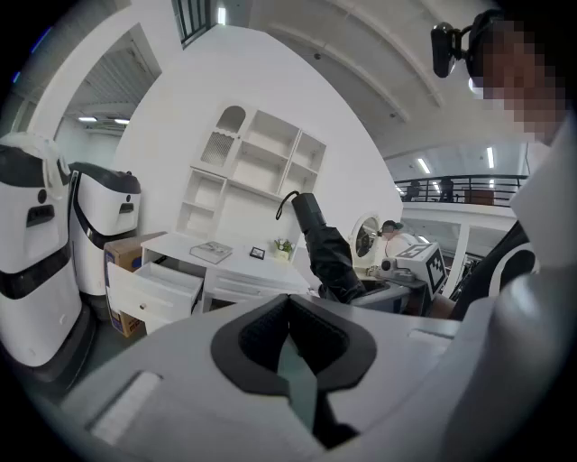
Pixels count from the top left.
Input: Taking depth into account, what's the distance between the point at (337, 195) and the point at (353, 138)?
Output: Straight line: 3.0 ft.
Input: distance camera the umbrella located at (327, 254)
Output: Maybe 0.5 ft.
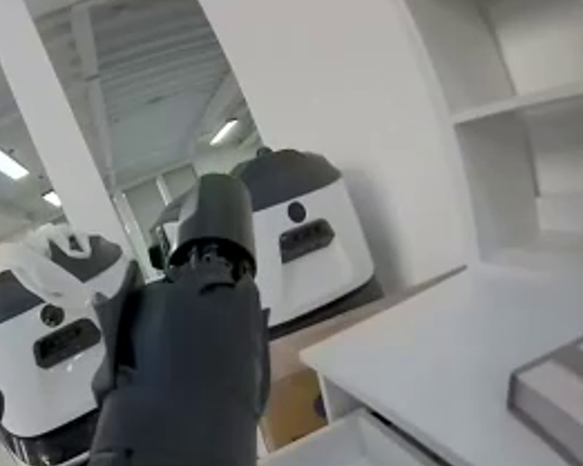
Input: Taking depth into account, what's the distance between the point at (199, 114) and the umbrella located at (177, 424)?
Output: Straight line: 17.5 ft.
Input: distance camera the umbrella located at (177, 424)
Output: Maybe 0.3 ft.
